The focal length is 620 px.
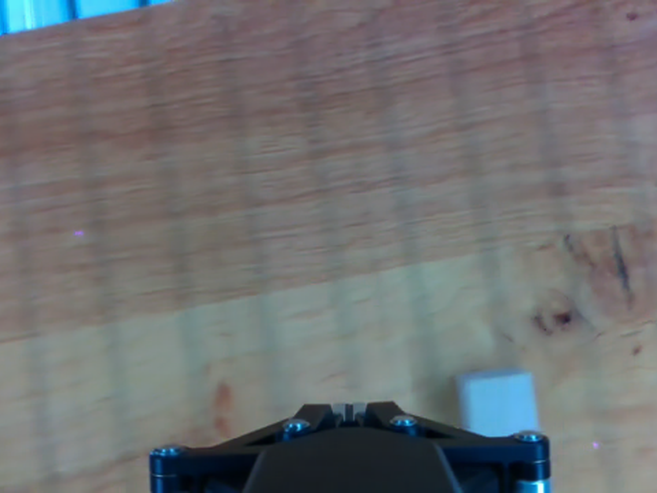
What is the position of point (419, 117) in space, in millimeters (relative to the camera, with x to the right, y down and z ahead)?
(48, -68, 322)

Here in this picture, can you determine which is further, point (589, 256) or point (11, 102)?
point (11, 102)

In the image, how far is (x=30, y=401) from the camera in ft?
1.046

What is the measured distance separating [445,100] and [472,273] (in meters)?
0.091

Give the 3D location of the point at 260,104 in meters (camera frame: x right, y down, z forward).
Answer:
(-0.035, -0.074, 0.328)

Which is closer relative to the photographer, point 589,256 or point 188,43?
point 589,256

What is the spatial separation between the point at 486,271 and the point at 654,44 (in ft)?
0.488

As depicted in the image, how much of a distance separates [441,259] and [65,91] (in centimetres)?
21.6

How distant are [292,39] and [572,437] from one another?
0.249 m

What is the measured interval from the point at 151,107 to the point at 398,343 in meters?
0.178

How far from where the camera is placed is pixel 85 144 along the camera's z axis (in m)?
0.331

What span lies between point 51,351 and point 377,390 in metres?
0.167

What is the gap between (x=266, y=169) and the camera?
1.064 ft

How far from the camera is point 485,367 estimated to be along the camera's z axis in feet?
1.011

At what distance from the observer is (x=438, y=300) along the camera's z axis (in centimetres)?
31.3

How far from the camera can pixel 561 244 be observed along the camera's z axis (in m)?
0.312

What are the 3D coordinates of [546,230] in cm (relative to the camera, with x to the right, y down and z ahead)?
(11.2, -0.8, 31.3)

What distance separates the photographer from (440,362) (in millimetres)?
309

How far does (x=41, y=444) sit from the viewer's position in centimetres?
31.6

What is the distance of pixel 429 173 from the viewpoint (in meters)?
0.319

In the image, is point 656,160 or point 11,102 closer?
point 656,160
